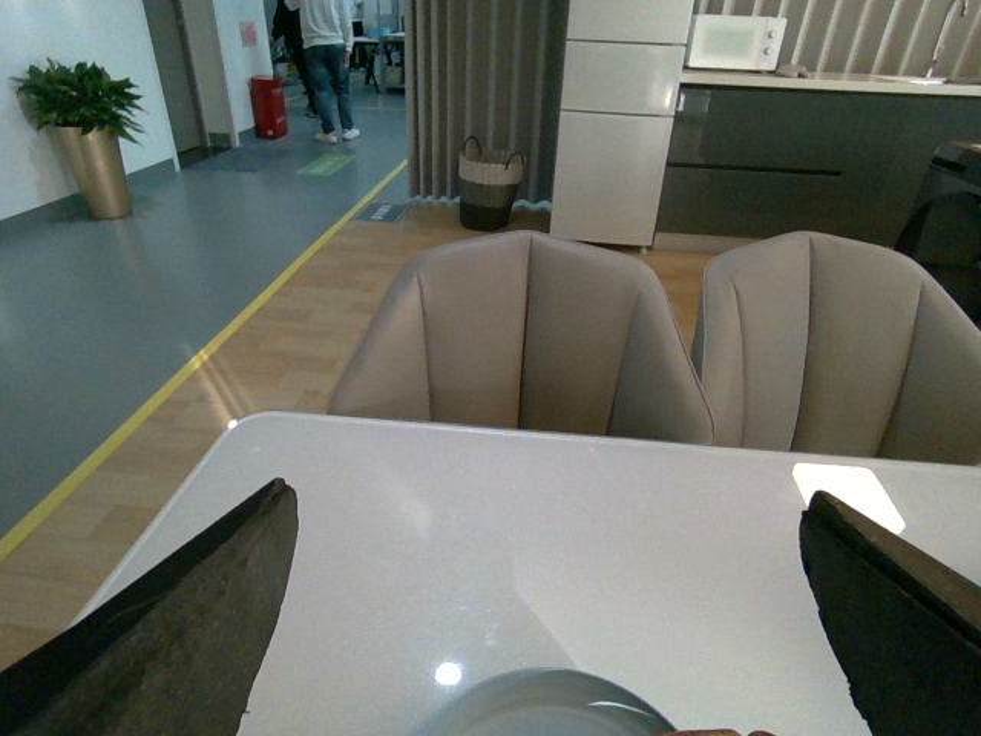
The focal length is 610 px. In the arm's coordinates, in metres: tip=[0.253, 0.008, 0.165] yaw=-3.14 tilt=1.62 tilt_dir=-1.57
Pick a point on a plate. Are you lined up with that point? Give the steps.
Plate: pixel (537, 710)
Spot straight below the gripper: below the image
Gap right in the image ≈ 0.035 m
Gap up in the image ≈ 0.195 m
Image right, in the arm's axes = (cos(yaw), sin(yaw)) = (cos(-3.14), sin(-3.14)) = (-1.000, -0.002)
Image up, in the arm's axes = (-sin(yaw), cos(yaw)) = (0.002, -1.000)
Move = gap right * image right + gap up * image up = 0.035 * (-1.000, -0.002) + 0.195 * (0.002, -1.000) = (-0.035, -0.195) m
Target = tip + move = (0.253, 0.008) + (-0.035, -0.195) = (0.218, -0.187) m
Length of the move = sqrt((-0.035)^2 + (-0.195)^2) = 0.198 m
Lined up (within 0.02 m)? 0.198 >= 0.02, so no
